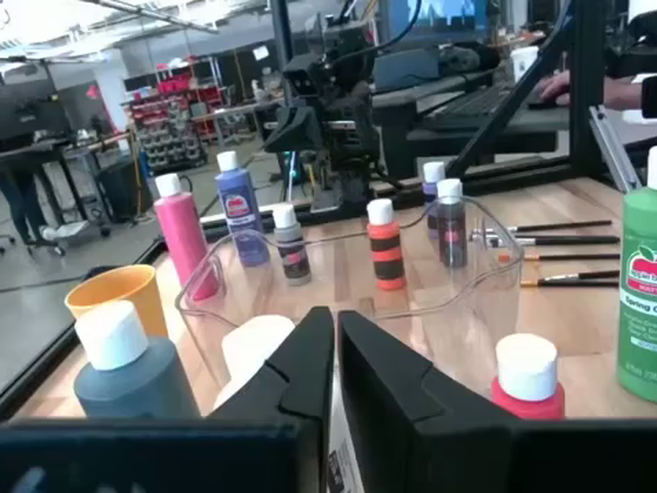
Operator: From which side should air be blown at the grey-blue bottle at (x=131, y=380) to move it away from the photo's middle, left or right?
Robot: right
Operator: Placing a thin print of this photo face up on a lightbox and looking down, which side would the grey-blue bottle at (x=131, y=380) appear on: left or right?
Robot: left
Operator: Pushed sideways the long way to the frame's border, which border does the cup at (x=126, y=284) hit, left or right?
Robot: right
